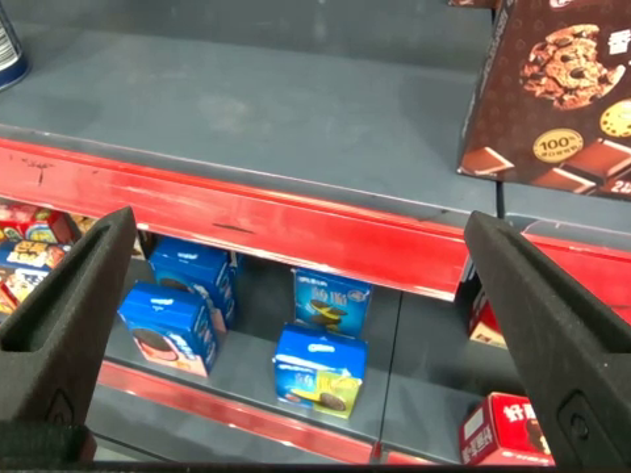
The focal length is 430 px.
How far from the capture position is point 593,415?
0.078 m

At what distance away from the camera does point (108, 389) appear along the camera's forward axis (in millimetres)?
616

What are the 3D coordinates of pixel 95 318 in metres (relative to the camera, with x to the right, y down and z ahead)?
(-0.048, 0.018, 0.089)

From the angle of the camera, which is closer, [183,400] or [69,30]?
[69,30]

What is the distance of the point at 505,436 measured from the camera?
17.00 inches

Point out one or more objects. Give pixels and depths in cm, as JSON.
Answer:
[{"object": "brown cookie box", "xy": [584, 92], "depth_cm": 19.0}]

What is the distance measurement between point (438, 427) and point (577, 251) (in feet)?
1.329

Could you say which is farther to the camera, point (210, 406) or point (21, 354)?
point (210, 406)

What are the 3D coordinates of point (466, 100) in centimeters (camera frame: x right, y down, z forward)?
(9.8, -8.9, 29.2)

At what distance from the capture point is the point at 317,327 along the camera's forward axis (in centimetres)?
60.0

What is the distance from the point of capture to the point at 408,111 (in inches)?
11.12

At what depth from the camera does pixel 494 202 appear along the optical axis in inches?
8.91

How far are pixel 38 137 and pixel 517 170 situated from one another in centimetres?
28.3

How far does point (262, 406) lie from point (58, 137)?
41.7cm

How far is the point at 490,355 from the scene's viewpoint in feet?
1.974

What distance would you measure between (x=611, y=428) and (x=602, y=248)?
0.532ft

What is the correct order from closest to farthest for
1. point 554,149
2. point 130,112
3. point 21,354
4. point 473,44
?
point 21,354 < point 554,149 < point 130,112 < point 473,44

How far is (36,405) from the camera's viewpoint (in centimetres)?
6.4
